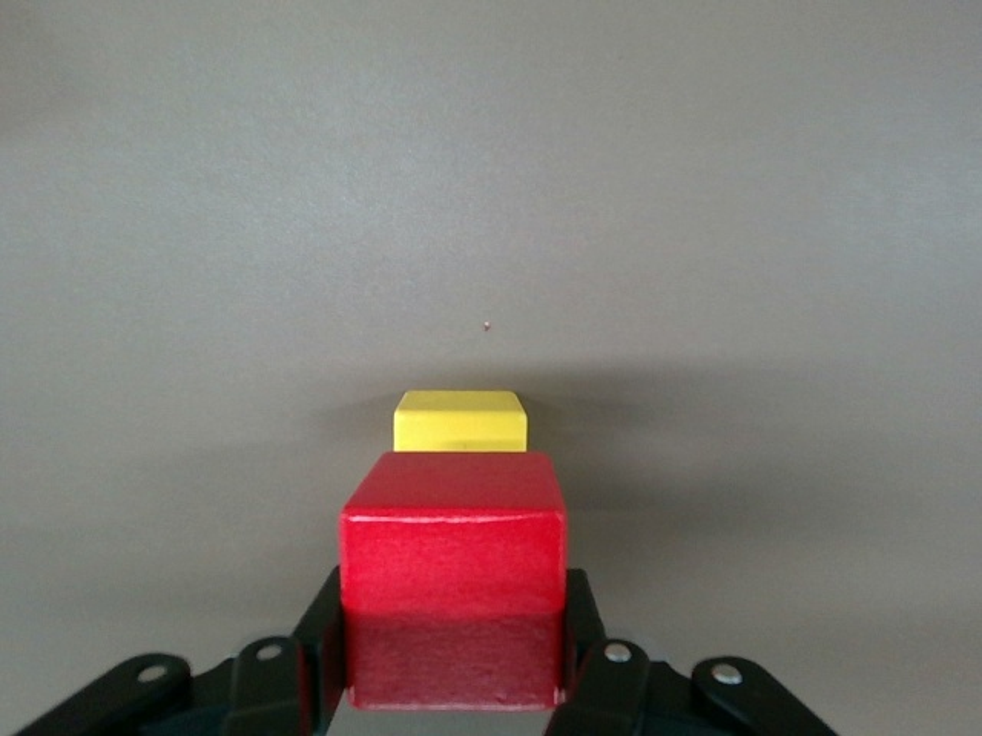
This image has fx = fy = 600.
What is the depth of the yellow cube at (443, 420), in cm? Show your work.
True size ≈ 5.0 cm
Edge pixels: (393, 420), (527, 420)
Size in pixels = 527 - 393 = 134 px
Depth = focal length × true size / size in pixels = 600 × 5.0 / 134 = 22.4 cm
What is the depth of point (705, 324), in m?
0.271
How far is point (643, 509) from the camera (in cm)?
28.2
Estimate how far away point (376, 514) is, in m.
0.137
